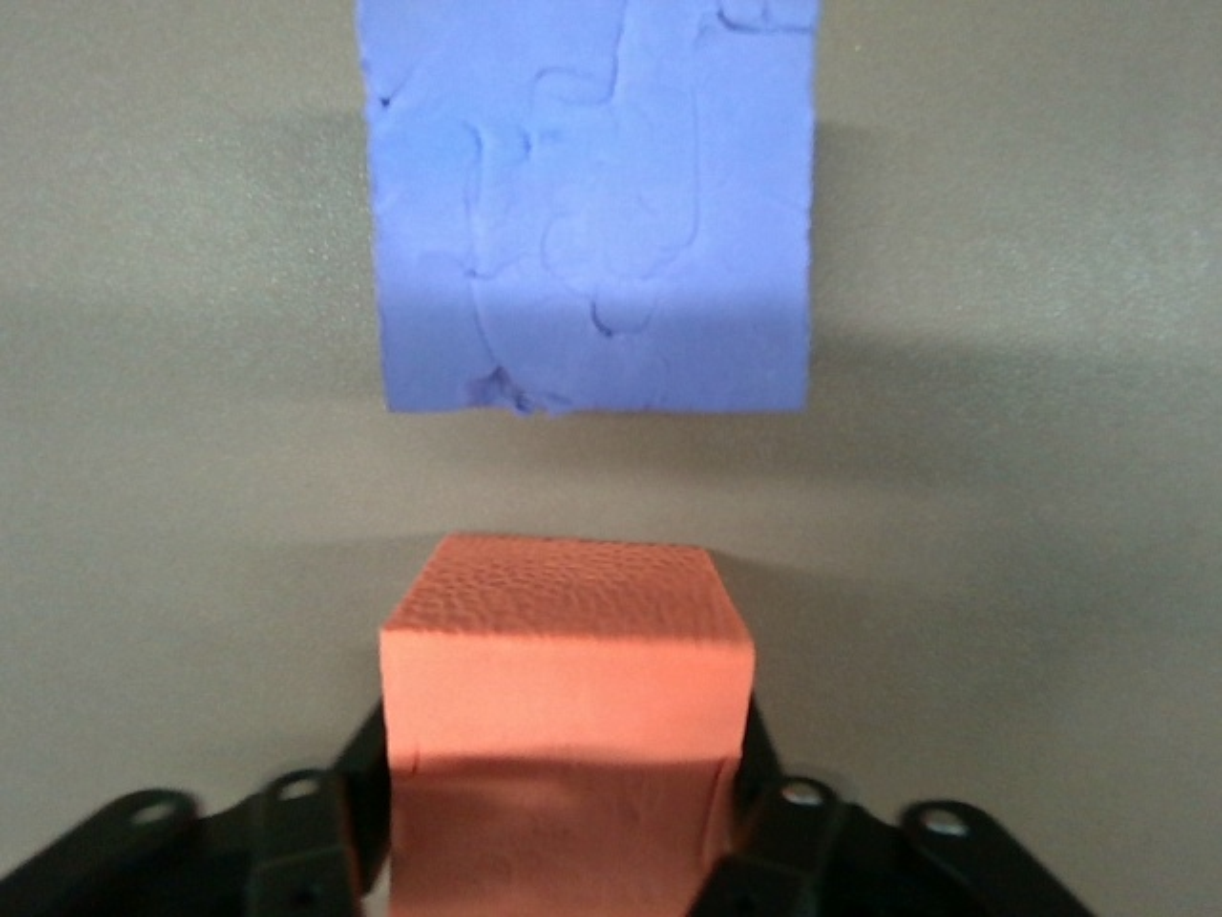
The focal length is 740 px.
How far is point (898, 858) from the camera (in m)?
0.102
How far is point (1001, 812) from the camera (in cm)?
18.4
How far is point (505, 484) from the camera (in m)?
0.170
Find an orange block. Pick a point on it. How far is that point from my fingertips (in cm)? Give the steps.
Where the fingertips would meet: pixel (570, 746), depth ≈ 16.4 cm
Orange block: pixel (566, 679), depth ≈ 11.6 cm
Ahead = object depth − fingertip depth = 11.6 − 16.4 = -4.8 cm
Right of the fingertips ≈ 0.2 cm
Down from the fingertips ≈ -2.9 cm
Straight-line distance = √(ahead² + right² + down²) = √((-4.8)² + 0.2² + (-2.9)²) = 5.6 cm
